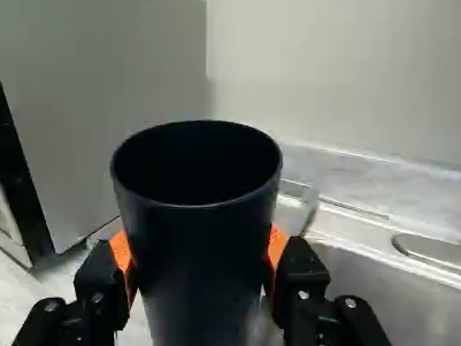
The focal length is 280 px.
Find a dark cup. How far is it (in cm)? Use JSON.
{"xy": [196, 183], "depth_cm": 17.8}
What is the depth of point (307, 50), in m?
0.46
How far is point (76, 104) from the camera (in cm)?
30.1
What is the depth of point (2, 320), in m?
0.30
